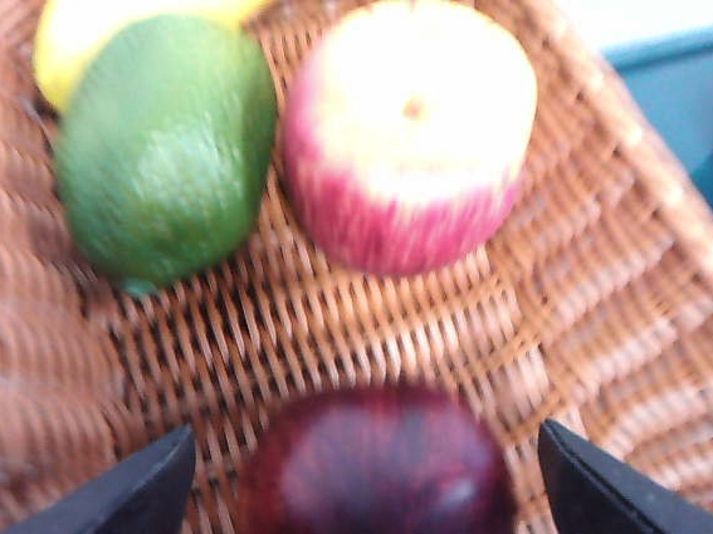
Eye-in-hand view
[request] Would you say the yellow fruit at column 83, row 37 is closer to the viewer than the plum, or farther from the viewer? Format: JSON
[reply] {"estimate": "farther"}
[request] Judging by the photo, are the gripper fingertips left of the yellow fruit at column 83, row 37 or right of it? Format: JSON
[reply] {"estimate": "right"}
[request] if the gripper stays where it is, does the wicker basket at column 610, row 314 have to go left to line up with it? Format: JSON
[reply] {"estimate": true}
[request] which direction does the green fruit at column 166, row 146 need to be dragged to reach the red-and-yellow apple, right or left? Format: JSON
[reply] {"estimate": "right"}
[request] To reach the wicker basket at column 610, row 314, does the plum need to go left or right, judging by the image? Format: JSON
[reply] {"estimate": "right"}
[request] Which vertical direction in the frame moves the gripper toward the green fruit at column 166, row 146? Format: JSON
[reply] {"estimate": "up"}
